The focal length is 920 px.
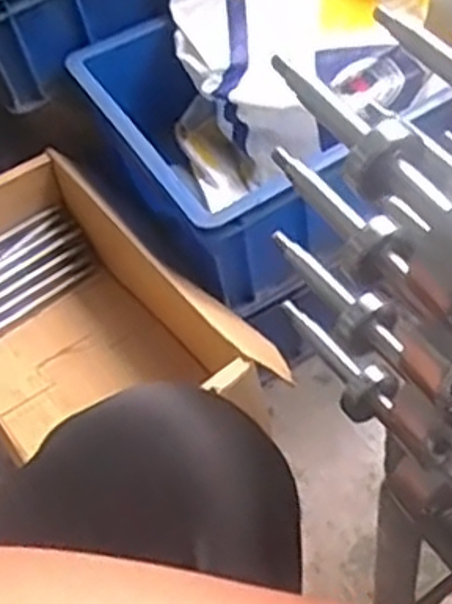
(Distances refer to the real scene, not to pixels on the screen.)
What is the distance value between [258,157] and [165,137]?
0.146 metres

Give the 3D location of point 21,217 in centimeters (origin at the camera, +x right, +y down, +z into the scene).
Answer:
(-21.1, -8.9, 97.1)

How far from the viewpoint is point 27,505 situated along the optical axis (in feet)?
1.553

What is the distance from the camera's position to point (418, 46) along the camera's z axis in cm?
39.0

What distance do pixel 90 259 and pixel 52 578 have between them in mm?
646

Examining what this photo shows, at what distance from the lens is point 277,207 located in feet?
2.653

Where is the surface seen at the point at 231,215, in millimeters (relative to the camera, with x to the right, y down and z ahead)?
(5, -76, 801)

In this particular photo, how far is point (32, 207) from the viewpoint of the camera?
97.3 centimetres

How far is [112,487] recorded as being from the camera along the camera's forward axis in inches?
18.39

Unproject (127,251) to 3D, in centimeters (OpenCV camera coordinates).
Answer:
(-10.2, -5.4, 97.8)

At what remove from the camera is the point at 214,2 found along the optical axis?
37.27 inches

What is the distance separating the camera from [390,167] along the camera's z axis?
1.082 ft

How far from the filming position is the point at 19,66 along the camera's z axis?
0.923m

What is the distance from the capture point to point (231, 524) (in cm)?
46.2
